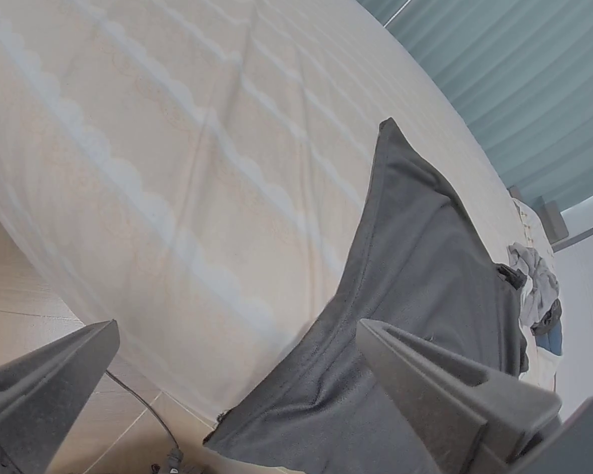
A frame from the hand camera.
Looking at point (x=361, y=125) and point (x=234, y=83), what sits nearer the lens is point (x=234, y=83).
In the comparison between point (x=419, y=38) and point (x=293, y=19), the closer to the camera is point (x=293, y=19).
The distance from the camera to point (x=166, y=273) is 127 mm.
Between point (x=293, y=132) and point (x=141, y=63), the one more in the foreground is point (x=141, y=63).
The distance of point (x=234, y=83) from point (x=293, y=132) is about 67 mm.
